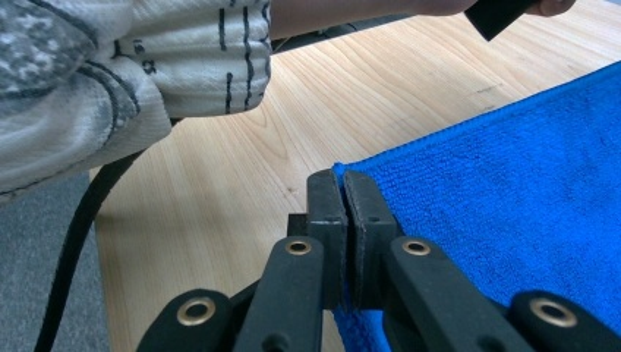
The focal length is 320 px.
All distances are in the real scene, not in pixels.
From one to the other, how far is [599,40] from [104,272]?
19.28 inches

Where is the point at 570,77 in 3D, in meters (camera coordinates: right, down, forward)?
(0.241, -0.091, 0.292)

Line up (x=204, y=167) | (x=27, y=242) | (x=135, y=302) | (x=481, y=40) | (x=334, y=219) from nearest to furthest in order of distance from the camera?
(x=334, y=219) → (x=135, y=302) → (x=204, y=167) → (x=481, y=40) → (x=27, y=242)

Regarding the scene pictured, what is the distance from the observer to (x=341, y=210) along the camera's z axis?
0.08 metres

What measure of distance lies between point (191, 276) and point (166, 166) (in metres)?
0.09

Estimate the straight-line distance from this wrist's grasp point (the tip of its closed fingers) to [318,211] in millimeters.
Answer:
32

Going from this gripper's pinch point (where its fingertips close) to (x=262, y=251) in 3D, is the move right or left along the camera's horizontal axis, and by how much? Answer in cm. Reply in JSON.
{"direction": "left", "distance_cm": 3.6}

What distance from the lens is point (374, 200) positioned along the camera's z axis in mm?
87

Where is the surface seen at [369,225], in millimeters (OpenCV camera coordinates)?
(14, 12, 75)

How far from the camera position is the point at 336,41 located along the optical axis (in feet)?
1.13

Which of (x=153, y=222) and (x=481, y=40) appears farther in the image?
(x=481, y=40)

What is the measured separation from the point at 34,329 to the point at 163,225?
2.986 ft

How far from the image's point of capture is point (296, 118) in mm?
261

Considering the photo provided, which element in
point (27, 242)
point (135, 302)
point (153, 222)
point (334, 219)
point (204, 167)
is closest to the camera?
point (334, 219)

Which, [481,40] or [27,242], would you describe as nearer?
[481,40]

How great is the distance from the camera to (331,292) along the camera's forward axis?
7.9 centimetres

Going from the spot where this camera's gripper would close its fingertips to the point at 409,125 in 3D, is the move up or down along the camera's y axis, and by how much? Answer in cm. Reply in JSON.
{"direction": "up", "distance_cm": 4.6}

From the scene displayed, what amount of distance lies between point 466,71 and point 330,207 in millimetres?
283

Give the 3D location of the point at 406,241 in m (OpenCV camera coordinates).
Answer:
(0.022, 0.015, 0.071)

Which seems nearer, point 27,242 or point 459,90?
point 459,90

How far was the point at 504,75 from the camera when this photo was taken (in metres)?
0.30

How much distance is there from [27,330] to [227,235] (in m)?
0.95

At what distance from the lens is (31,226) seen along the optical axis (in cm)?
96.7

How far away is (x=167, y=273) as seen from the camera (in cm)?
17.5

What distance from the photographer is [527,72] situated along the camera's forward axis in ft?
0.98

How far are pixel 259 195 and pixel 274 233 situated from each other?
0.102 ft

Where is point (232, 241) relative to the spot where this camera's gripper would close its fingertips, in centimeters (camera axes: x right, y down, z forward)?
(-5.5, 3.2, 7.6)
